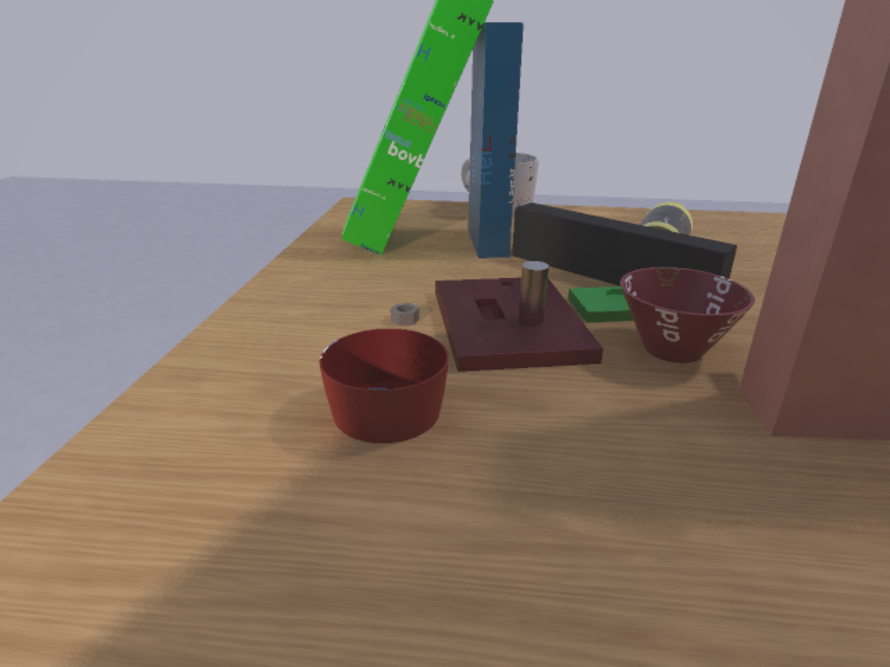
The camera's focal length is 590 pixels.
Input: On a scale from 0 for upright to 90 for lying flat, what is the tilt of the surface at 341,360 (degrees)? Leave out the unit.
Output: 7
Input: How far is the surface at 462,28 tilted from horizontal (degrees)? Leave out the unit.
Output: 90
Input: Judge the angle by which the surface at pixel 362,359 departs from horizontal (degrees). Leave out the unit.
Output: 82
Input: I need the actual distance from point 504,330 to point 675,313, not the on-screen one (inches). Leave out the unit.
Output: 4.4
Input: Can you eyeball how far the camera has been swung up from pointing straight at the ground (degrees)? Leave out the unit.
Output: 63
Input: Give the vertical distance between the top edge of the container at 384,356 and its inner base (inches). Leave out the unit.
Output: 1.3
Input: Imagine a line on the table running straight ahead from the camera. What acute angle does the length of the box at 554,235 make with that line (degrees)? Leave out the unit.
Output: 48
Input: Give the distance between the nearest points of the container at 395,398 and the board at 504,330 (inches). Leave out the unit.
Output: 1.1
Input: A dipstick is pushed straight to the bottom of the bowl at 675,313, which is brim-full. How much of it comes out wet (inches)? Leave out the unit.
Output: 1.7
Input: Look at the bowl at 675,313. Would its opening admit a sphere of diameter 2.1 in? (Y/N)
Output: Y.
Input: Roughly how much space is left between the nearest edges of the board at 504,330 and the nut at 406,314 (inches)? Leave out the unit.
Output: 0.7
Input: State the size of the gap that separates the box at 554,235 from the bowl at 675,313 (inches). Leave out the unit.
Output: 1.7
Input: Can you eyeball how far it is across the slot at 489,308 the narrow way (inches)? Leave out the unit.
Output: 0.7
